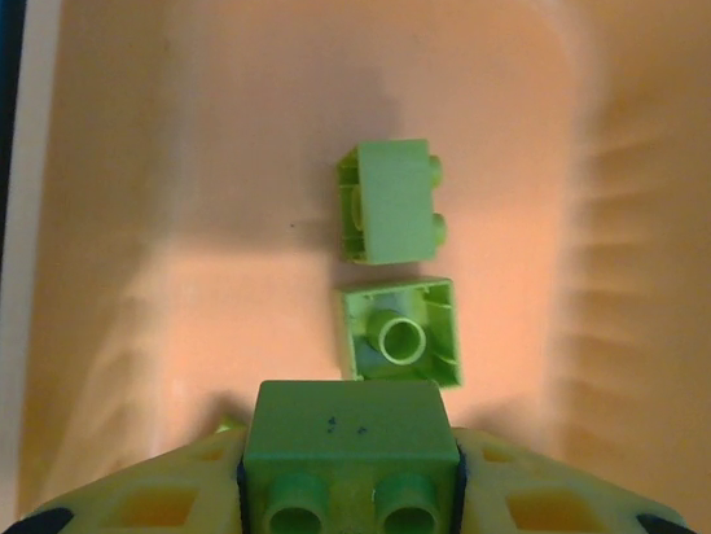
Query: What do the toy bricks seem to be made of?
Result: Hard plastic
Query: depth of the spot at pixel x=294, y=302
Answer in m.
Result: The depth is 0.159 m.
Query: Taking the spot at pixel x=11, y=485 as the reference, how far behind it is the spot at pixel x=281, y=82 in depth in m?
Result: 0.068 m behind.
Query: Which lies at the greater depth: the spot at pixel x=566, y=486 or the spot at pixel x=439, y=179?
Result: The spot at pixel x=439, y=179 is the farther one.
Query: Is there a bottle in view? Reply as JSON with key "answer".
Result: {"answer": "no"}
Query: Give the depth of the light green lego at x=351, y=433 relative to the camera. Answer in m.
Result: Depth: 0.075 m.
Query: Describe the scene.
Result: A gripper with yellowish fingers holds a green toy brick above an orange-tinted bin. Two more green bricks lie on the bottom, one on its side and one with its hollow underside facing up. A bit of another green object peeks out near the left finger.
